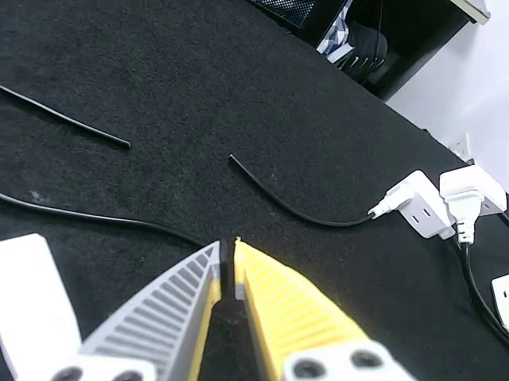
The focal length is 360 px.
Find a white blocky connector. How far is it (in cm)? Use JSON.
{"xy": [414, 196], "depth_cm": 28.4}
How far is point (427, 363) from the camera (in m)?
0.224
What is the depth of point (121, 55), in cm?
24.9
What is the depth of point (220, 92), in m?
0.276
